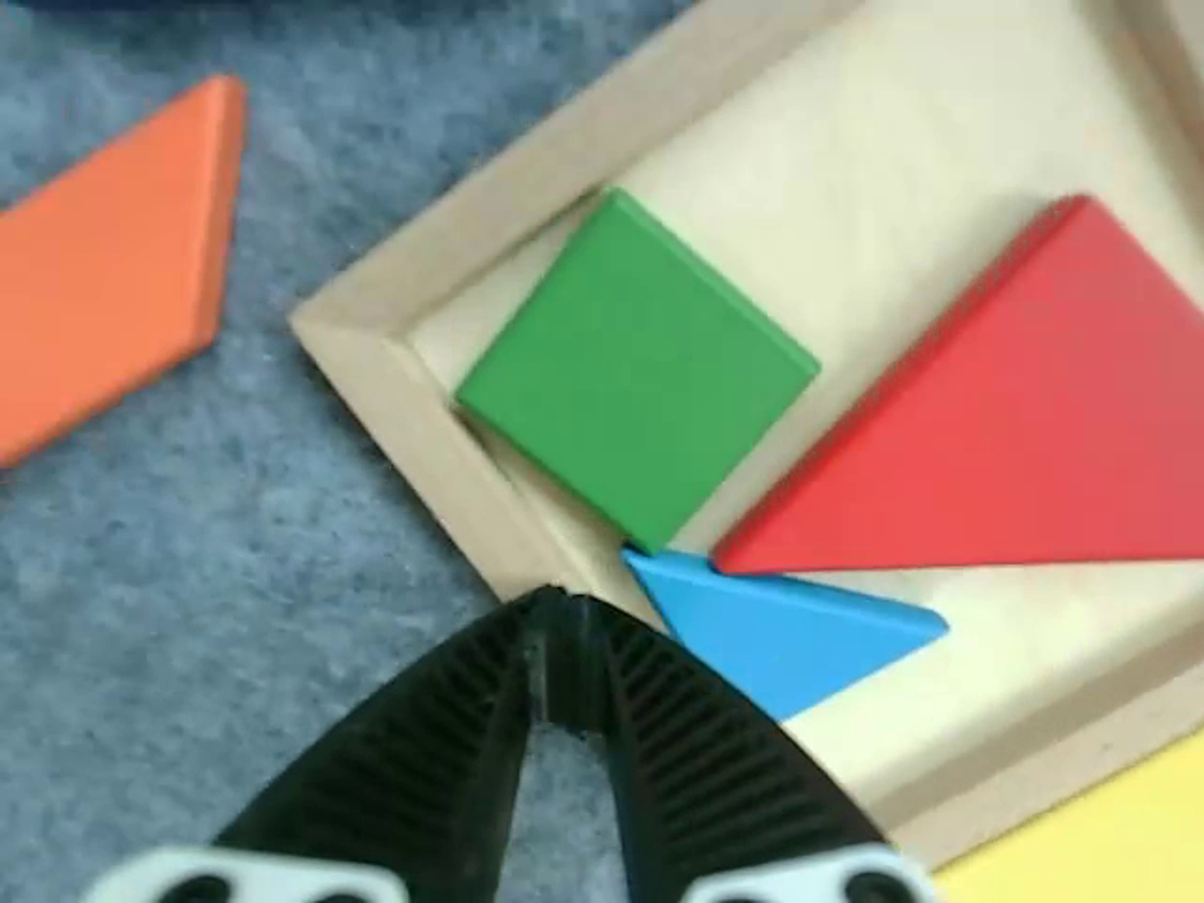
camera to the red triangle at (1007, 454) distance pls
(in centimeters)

~11.3 cm

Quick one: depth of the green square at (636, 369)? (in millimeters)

~113 mm

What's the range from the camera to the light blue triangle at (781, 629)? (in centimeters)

~12.2 cm

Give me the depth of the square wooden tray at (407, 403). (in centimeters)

~11.5 cm

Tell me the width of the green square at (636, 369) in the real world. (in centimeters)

~3.6 cm

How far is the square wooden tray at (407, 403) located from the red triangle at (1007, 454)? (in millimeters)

~81 mm

